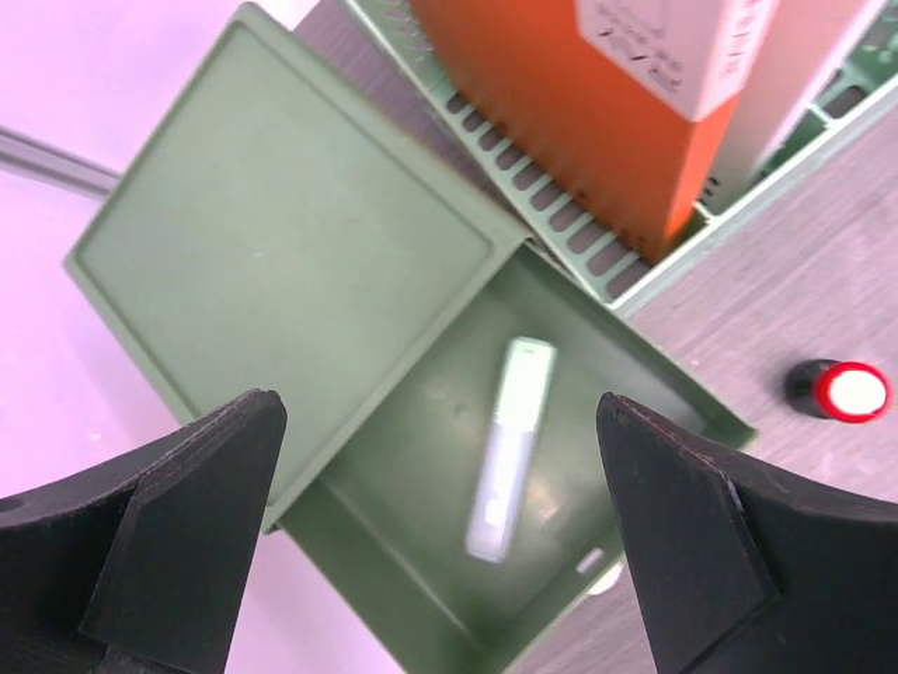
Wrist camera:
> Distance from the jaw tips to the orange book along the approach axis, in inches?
5.8
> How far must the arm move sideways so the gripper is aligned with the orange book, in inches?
2.9 to the right
